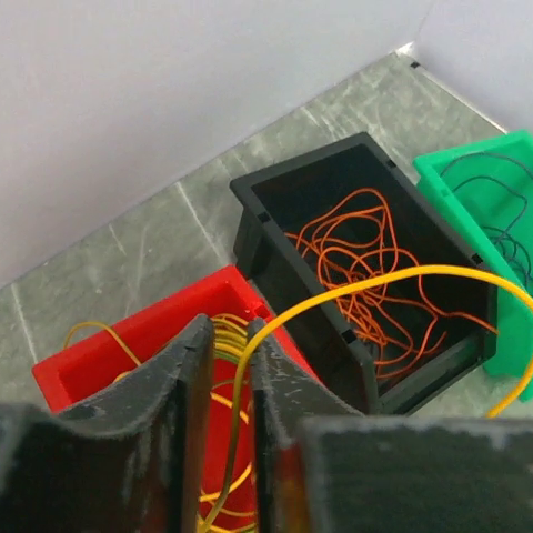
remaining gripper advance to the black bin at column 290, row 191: 17.7 cm
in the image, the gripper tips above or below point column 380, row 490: above
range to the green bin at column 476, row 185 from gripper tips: 33.9 cm
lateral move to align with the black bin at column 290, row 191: right: 3.4 cm
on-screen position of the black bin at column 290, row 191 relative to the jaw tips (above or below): above
